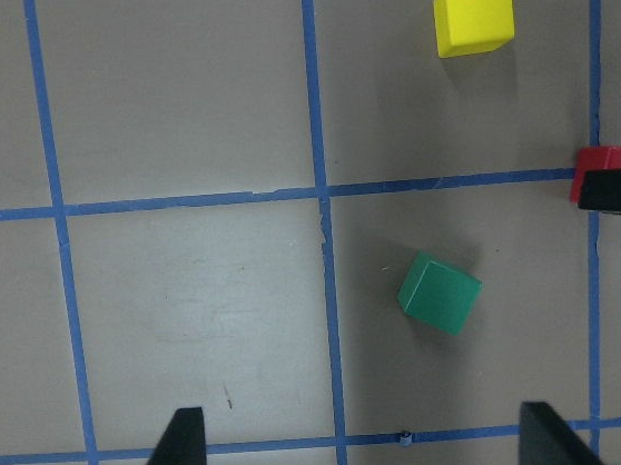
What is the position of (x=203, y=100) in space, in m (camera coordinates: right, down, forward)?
(-0.093, -0.114, 0.451)

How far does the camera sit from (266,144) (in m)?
0.46

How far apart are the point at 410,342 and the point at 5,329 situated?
0.38 meters

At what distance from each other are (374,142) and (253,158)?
0.11 metres

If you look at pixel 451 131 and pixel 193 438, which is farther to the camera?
pixel 451 131

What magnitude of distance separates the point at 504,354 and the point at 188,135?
350 mm

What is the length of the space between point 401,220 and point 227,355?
20.5cm

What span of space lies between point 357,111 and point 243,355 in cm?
24.7

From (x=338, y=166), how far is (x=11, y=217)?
0.982 feet

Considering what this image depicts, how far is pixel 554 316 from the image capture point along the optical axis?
474 millimetres

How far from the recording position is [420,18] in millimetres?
430

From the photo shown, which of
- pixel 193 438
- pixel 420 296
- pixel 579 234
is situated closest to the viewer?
pixel 193 438

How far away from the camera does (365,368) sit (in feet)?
1.61

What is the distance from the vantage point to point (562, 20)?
42.5cm

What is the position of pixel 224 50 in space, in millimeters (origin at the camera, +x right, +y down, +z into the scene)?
(-73, -154, 442)

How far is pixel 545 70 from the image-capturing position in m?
0.43

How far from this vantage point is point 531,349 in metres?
0.48

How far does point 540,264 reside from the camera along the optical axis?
1.526 ft

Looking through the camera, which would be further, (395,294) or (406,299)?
(395,294)

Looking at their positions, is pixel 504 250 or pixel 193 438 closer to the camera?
pixel 193 438

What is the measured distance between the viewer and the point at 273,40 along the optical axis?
43.9 centimetres

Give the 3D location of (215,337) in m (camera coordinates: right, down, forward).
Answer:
(-0.089, 0.098, 0.491)

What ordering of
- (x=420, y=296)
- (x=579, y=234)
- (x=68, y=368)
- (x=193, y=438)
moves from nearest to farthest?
(x=193, y=438) → (x=420, y=296) → (x=579, y=234) → (x=68, y=368)
